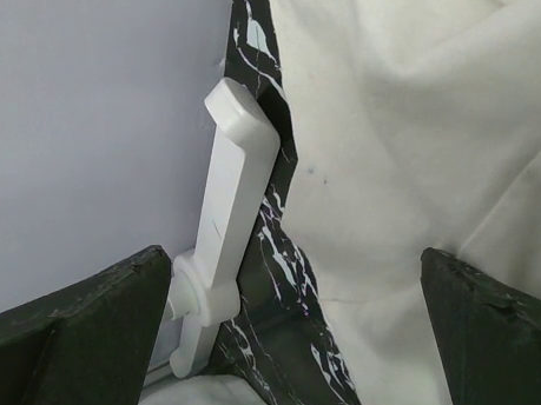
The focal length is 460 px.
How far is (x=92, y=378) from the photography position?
0.10m

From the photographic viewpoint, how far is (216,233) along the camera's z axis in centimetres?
27.4

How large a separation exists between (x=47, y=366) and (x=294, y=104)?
124mm

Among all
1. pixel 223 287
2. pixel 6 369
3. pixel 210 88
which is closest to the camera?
pixel 6 369

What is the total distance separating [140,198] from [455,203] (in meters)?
0.21

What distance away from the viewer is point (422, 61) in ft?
0.39

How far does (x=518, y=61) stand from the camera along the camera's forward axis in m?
0.10

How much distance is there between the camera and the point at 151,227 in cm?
31.1

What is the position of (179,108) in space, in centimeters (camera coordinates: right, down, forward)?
(-4.9, -5.1, 25.3)

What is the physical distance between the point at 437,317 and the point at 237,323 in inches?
9.29

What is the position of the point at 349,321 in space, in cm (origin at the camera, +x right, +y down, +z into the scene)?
(3.2, 4.8, 18.3)

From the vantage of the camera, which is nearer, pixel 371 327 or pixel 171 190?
pixel 371 327

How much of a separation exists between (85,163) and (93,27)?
0.07 metres

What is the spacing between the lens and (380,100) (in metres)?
0.14

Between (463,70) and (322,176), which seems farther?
(322,176)

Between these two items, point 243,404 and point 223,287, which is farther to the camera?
point 243,404

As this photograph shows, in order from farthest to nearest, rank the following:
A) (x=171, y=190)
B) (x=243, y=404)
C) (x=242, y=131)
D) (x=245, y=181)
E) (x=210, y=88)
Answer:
(x=243, y=404) > (x=171, y=190) > (x=210, y=88) > (x=245, y=181) > (x=242, y=131)

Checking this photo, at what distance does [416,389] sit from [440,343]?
0.05m

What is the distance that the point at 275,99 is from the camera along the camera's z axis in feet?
0.69

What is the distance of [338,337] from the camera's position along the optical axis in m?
0.19

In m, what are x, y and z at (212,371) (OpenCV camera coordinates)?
(-0.056, 0.165, 0.451)

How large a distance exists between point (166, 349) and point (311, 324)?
272mm

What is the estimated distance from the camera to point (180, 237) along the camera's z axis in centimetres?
33.5
